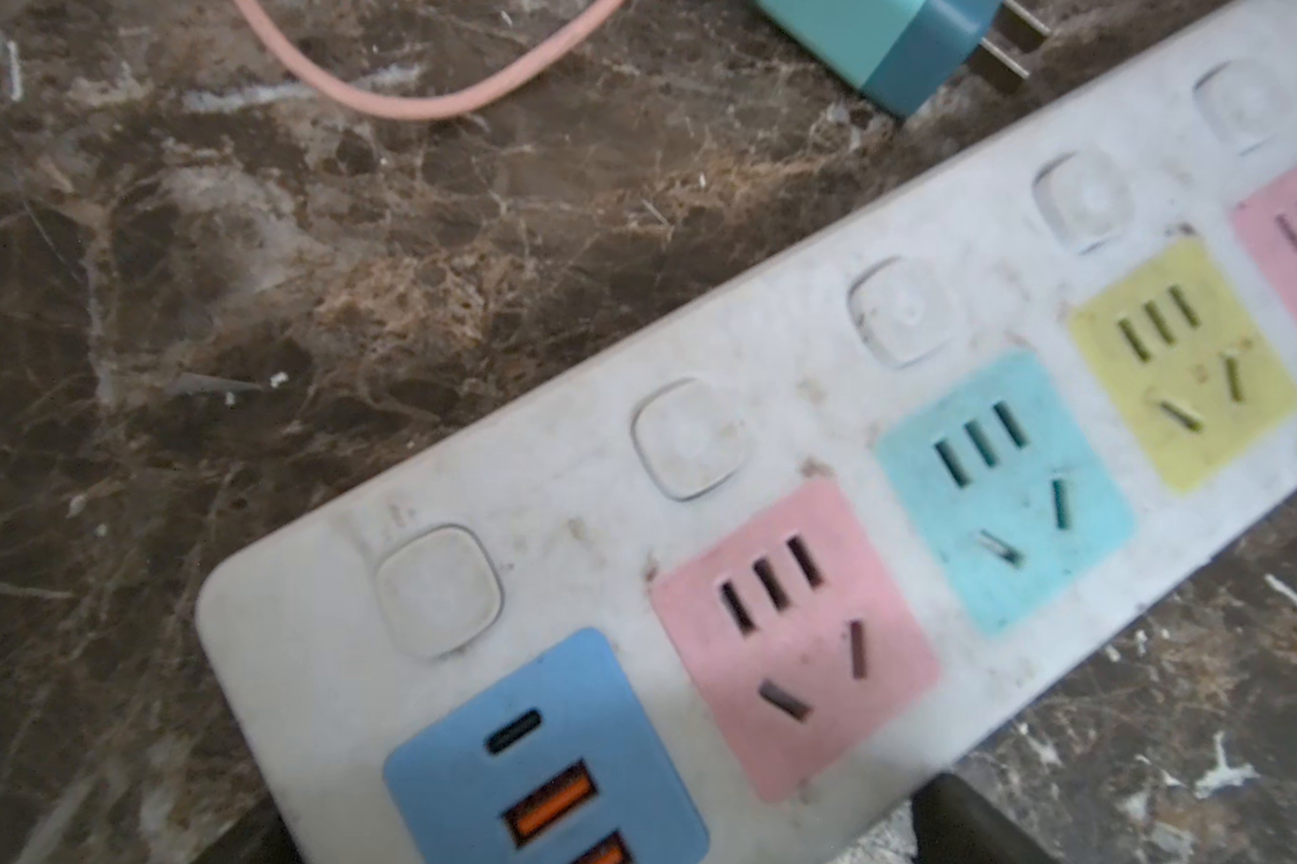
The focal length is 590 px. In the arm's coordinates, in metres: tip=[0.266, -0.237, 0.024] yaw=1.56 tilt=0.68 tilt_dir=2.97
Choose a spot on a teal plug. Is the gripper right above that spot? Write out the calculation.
Teal plug: at (886, 8)
Spot straight below the gripper: (612, 817)
Gap right in the image ≈ 0.055 m
Gap up in the image ≈ 0.139 m
Image right, in the arm's axes = (cos(yaw), sin(yaw)) = (cos(1.56), sin(1.56)) = (0.011, 1.000)
Image up, in the arm's axes = (-sin(yaw), cos(yaw)) = (-1.000, 0.011)
Move = gap right × image right + gap up × image up = 0.055 × (0.011, 1.000) + 0.139 × (-1.000, 0.011) = (-0.138, 0.057) m
Target = tip + move = (0.266, -0.237) + (-0.138, 0.057) = (0.128, -0.180) m
Length of the move = √((-0.138)² + 0.057²) = 0.149 m
Lined up (within 0.02 m)? 0.149 ≥ 0.02, so no
